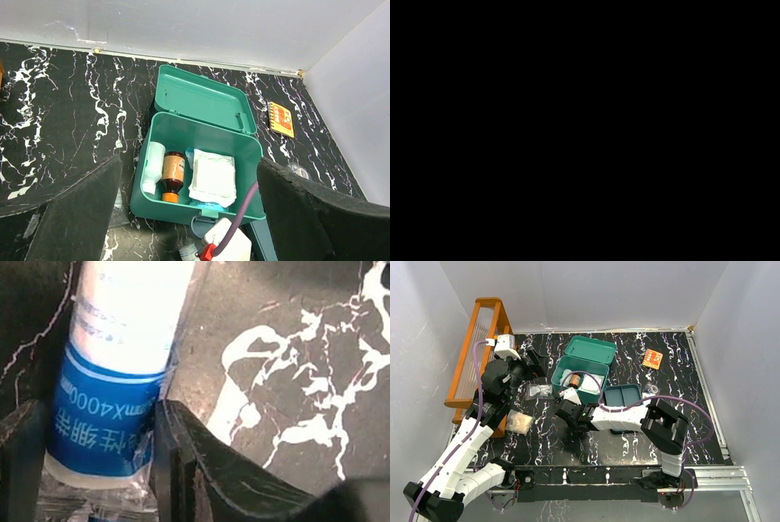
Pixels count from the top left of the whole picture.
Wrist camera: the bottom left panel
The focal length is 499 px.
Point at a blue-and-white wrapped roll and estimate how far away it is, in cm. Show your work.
Location: (138, 297)
Edge pixels: (76, 296), (179, 320)
Apparent span = sqrt((179 - 76)^2 + (320 - 296)^2) = 106 px
True span ≈ 2.9 cm
Distance = focal length * true span / apparent span = 499 * 2.9 / 106 = 13.7 cm
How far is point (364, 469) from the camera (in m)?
0.180
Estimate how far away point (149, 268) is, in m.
0.124
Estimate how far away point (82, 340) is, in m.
0.134
